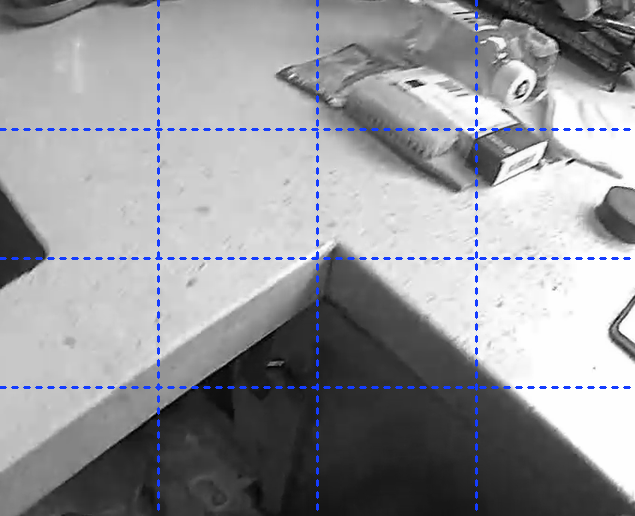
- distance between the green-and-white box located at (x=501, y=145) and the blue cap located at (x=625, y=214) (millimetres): 102
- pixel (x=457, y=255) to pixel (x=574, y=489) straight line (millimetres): 155
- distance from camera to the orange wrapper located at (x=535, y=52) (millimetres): 457
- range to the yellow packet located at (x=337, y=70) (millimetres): 465
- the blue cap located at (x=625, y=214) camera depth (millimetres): 370
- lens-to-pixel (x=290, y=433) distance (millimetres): 575
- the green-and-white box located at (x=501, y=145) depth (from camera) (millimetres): 387
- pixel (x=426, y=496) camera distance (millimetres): 442
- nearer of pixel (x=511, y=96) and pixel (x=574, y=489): pixel (x=574, y=489)
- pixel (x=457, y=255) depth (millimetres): 343
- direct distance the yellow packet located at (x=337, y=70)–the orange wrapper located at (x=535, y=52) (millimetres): 173
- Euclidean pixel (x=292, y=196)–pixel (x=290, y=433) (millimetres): 308
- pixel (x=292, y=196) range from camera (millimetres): 359
